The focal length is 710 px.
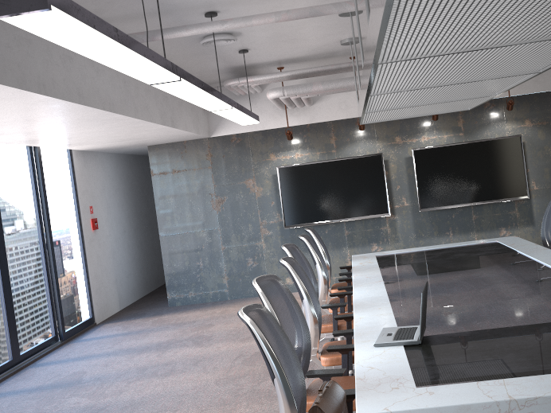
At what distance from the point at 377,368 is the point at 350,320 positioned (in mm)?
1903

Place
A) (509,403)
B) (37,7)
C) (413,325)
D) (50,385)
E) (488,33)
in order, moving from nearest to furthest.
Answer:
(37,7), (509,403), (488,33), (413,325), (50,385)

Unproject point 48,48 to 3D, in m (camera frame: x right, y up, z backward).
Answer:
(-1.66, 1.15, -5.18)

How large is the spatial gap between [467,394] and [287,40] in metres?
5.99

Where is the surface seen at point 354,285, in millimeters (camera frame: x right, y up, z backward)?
(686, -681, -6104)

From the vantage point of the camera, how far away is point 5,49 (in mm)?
4505

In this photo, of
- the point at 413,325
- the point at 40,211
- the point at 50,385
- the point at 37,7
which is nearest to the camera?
the point at 37,7

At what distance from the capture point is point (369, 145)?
10.7 metres

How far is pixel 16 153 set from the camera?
8736mm

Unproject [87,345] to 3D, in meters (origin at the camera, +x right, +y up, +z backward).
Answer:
(-2.35, -1.74, -8.90)

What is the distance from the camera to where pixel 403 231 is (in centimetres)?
1068

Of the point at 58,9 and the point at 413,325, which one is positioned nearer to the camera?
the point at 58,9

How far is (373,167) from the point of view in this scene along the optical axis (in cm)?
1055

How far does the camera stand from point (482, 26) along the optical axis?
127 inches

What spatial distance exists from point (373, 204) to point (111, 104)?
518cm

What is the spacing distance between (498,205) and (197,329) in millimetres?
4851

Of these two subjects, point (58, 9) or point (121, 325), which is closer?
point (58, 9)

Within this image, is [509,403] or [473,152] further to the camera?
[473,152]

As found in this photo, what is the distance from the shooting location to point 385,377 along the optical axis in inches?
130

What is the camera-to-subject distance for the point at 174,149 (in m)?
11.0

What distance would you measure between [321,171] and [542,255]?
15.5 ft

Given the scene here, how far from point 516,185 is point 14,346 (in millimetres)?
7145

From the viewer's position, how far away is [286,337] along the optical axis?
11.3 ft
